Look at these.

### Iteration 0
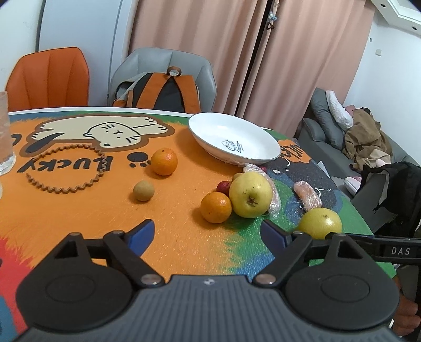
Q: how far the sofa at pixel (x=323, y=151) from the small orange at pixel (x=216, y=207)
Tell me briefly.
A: Straight line: 182.5 cm.

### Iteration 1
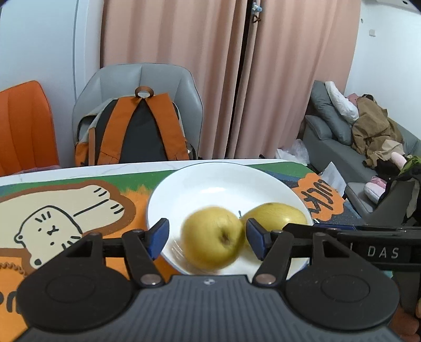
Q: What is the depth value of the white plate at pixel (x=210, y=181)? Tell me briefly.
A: Somewhere near 29.0 cm.
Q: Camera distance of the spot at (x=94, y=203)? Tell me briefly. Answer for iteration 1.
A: Depth: 25.2 cm.
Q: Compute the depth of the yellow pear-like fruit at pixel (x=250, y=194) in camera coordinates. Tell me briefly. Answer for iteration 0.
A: 22.9 cm, roughly.

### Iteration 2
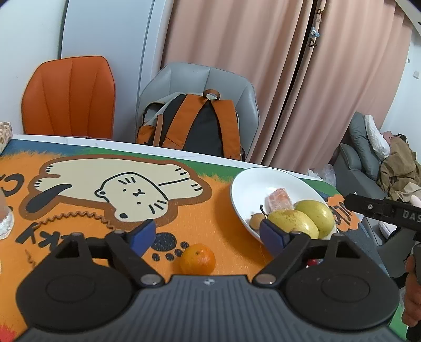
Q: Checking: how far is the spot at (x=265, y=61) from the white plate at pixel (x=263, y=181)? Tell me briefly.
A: Roughly 123.3 cm.

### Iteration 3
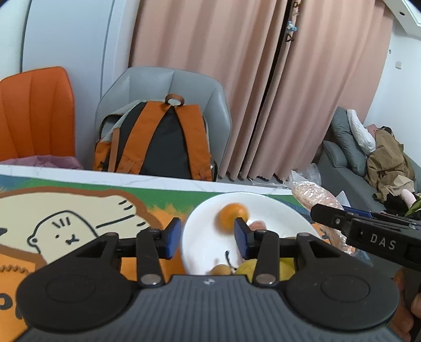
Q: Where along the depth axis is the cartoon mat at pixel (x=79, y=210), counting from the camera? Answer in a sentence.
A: It's about 24.0 cm away.
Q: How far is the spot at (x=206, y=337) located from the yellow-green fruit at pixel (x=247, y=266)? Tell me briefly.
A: About 15.5 cm, straight-line.
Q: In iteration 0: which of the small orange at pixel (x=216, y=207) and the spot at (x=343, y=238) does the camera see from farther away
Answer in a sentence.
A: I think the small orange at pixel (x=216, y=207).
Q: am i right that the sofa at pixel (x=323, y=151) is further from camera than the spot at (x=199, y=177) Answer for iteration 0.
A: yes
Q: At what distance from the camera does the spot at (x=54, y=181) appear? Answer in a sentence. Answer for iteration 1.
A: The depth is 27.1 cm.
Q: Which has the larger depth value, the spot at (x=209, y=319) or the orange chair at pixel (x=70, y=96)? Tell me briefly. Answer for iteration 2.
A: the orange chair at pixel (x=70, y=96)
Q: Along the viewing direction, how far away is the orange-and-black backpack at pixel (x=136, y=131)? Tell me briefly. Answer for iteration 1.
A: 53.3 cm.
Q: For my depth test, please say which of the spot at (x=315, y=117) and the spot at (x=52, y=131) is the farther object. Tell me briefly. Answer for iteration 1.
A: Looks like the spot at (x=315, y=117).
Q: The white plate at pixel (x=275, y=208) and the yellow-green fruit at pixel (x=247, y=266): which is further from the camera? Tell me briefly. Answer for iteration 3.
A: Probably the white plate.
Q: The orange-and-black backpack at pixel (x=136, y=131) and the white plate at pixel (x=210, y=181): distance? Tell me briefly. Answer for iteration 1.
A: Roughly 34.9 cm in a straight line.
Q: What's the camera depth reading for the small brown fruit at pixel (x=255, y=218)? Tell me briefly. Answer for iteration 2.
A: About 28.0 cm from the camera.
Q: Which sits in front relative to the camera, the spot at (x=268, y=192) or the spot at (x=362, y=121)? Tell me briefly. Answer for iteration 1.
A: Looks like the spot at (x=268, y=192).
